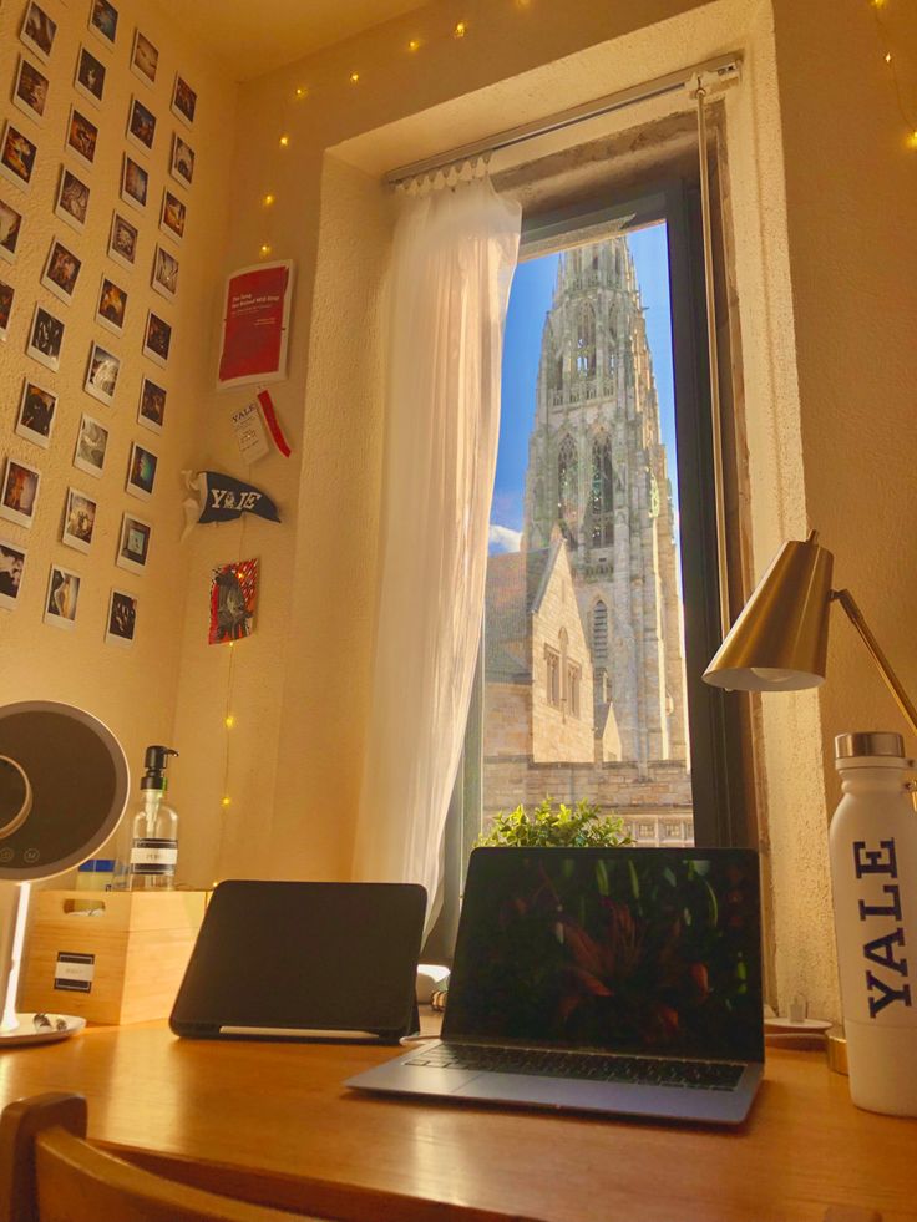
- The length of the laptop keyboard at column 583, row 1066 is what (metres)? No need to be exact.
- approx. 0.27 m
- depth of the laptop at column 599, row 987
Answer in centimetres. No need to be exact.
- approx. 117 cm
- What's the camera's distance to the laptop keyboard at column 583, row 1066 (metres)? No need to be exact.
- approx. 1.10 m
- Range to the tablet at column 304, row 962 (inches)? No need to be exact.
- approx. 51 in
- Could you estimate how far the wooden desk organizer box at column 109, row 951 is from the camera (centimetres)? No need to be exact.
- approx. 138 cm
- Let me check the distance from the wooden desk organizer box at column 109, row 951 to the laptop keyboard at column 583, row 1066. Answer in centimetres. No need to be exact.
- approx. 53 cm
